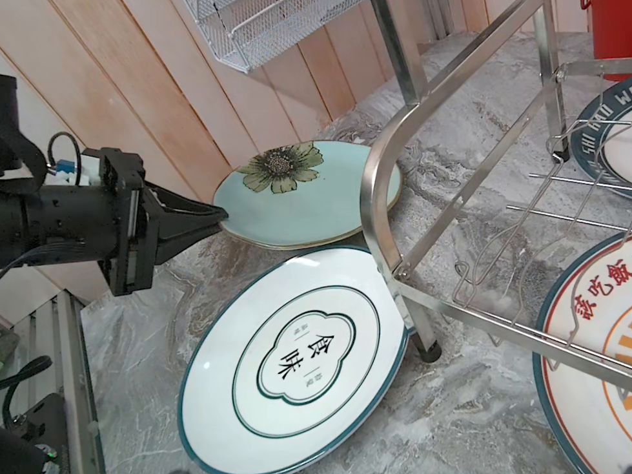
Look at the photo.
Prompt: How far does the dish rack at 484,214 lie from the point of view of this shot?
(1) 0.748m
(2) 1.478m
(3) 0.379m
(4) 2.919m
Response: (3)

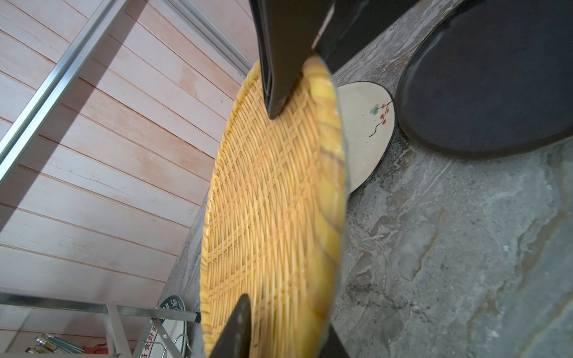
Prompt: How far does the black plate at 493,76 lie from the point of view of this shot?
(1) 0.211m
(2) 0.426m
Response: (1)

